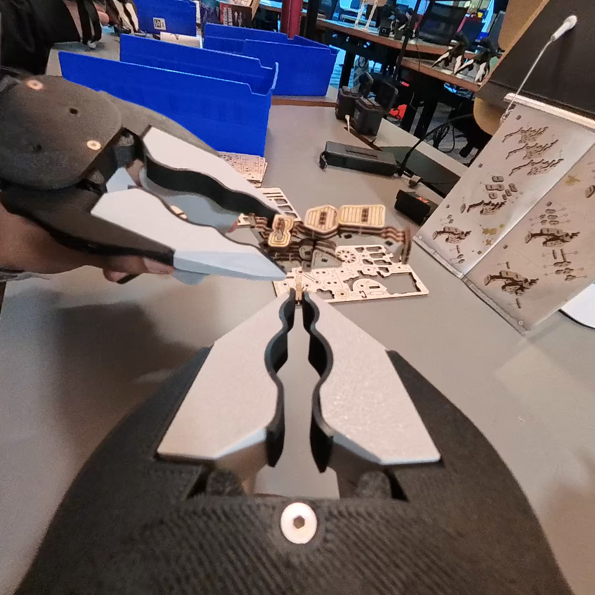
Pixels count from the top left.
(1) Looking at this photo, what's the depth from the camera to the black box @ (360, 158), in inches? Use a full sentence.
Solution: The estimated depth of the black box @ (360, 158) from the camera is 21.0 in.
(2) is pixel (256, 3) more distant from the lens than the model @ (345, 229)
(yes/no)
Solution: Yes.
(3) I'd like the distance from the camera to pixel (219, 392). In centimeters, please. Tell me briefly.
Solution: The camera is separated from pixel (219, 392) by 7.8 cm.
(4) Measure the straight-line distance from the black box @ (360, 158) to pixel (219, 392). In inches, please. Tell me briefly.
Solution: From the black box @ (360, 158) to pixel (219, 392) it is 21.4 in.
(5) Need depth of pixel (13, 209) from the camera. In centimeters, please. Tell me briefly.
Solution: In camera coordinates, pixel (13, 209) has a depth of 13.5 cm.
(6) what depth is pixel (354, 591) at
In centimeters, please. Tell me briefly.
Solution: The camera is separated from pixel (354, 591) by 3.9 cm.
